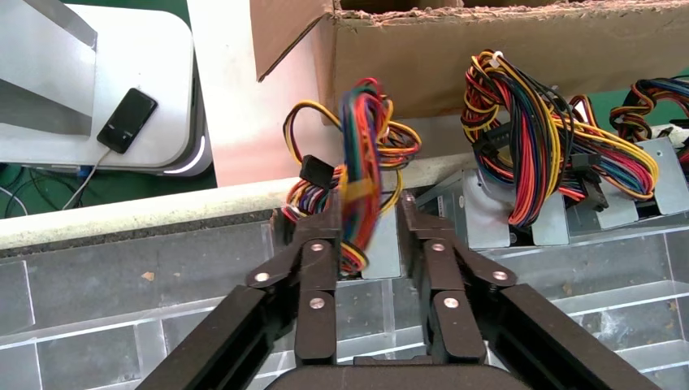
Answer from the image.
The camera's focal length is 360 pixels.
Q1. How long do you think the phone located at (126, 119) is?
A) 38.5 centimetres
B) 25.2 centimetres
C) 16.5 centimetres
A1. C

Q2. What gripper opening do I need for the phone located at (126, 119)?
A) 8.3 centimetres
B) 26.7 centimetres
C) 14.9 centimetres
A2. A

